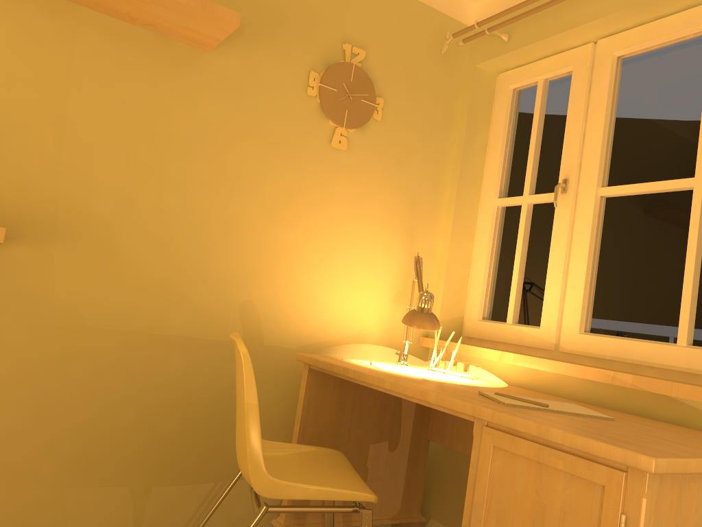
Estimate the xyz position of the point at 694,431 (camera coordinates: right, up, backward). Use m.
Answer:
(0.91, -0.45, -1.62)

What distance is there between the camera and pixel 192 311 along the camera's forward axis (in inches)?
85.0

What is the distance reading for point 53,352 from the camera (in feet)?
6.31

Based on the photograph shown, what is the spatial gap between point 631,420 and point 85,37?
201cm

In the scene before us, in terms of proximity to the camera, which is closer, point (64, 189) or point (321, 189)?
point (64, 189)

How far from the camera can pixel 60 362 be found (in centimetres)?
193

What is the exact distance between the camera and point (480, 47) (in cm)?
278

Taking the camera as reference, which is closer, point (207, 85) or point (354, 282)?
point (207, 85)

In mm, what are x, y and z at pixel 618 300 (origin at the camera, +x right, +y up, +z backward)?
(944, -130, -2150)

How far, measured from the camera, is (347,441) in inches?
91.1

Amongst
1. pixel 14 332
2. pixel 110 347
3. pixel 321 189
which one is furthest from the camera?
pixel 321 189

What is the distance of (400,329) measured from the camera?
104 inches

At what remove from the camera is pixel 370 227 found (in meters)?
2.56

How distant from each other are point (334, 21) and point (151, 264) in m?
1.22

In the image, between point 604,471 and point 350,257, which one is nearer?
point 604,471

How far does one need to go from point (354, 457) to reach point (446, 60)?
1777mm

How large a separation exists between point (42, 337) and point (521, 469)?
1471 millimetres

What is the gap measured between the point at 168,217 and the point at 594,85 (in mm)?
1687

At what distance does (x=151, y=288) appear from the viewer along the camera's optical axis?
2082 millimetres

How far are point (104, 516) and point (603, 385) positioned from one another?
5.55ft

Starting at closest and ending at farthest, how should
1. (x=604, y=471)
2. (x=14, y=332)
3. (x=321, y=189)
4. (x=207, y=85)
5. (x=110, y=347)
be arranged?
(x=604, y=471) → (x=14, y=332) → (x=110, y=347) → (x=207, y=85) → (x=321, y=189)

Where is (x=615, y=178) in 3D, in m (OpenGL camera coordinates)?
(0.98, 0.31, -2.24)

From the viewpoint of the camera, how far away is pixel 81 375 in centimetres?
197
